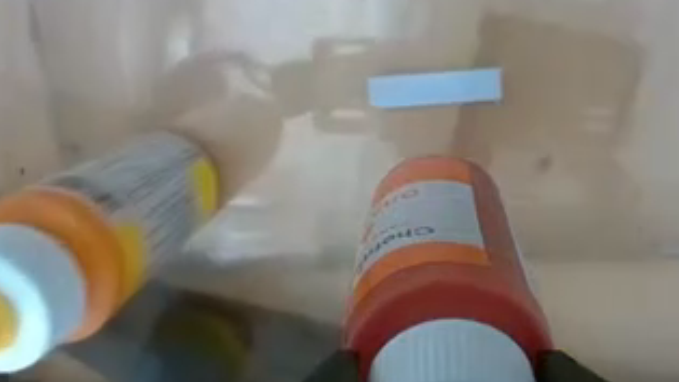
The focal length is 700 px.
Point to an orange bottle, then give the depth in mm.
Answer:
(434, 331), 96 mm

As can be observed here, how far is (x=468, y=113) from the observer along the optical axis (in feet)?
0.684

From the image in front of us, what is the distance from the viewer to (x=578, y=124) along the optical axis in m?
0.204

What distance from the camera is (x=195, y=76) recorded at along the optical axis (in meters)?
0.218

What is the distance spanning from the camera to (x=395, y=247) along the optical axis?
12.3 centimetres

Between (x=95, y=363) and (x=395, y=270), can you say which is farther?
(x=95, y=363)

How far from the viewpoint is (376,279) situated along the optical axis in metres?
0.116

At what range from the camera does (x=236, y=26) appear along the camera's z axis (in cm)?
21.2

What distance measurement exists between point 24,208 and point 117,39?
83 millimetres

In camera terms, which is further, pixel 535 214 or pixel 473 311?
pixel 535 214

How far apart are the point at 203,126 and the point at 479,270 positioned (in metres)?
0.133

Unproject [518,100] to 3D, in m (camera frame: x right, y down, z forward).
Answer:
(0.053, -0.026, 0.205)

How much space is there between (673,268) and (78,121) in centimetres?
19.3

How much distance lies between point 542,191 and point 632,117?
1.31 inches

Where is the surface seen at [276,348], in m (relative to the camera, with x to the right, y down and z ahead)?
(-0.020, 0.052, 0.229)

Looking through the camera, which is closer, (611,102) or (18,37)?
(611,102)

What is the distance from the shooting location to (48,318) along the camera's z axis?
13.7 centimetres

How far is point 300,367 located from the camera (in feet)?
0.719
